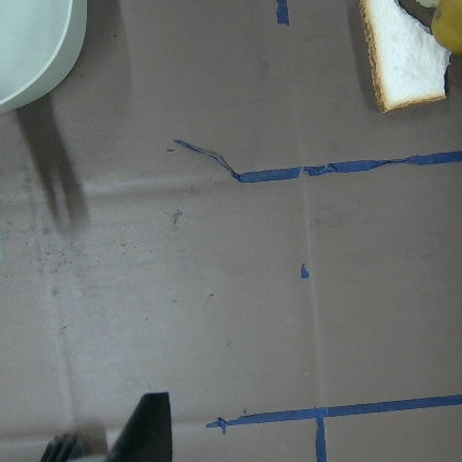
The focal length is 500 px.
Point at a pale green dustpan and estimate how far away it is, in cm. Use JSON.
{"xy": [10, 19], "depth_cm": 45.1}
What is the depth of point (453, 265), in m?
0.481
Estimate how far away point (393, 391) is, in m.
0.495
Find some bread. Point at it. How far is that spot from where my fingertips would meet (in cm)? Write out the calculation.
Where the fingertips would meet: pixel (320, 403), depth ≈ 16.0 cm
Bread: pixel (408, 62), depth ≈ 44.2 cm
Forward = object depth - fingertip depth = 44.2 - 16.0 = 28.2 cm
Right of the fingertips ≈ 9.9 cm
Down from the fingertips ≈ -20.0 cm
Total distance = sqrt(forward^2 + right^2 + down^2) = sqrt(28.2^2 + 9.9^2 + (-20.0)^2) = 36.0 cm
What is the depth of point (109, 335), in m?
0.488
